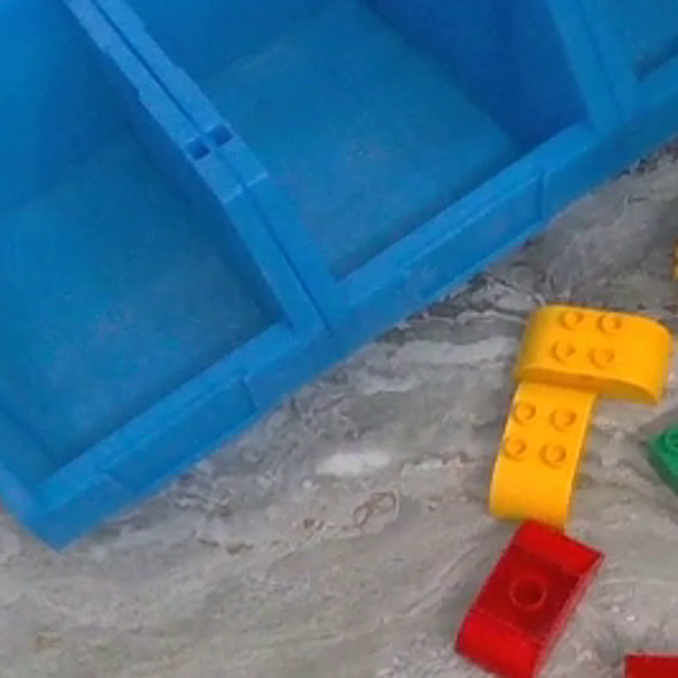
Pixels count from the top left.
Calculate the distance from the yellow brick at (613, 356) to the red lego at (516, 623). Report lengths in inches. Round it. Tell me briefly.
The distance is about 5 inches.
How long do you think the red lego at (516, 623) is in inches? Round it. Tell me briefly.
Roughly 2 inches.
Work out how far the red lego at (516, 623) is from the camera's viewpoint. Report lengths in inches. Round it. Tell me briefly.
Depth: 15 inches.
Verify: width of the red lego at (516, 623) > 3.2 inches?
no
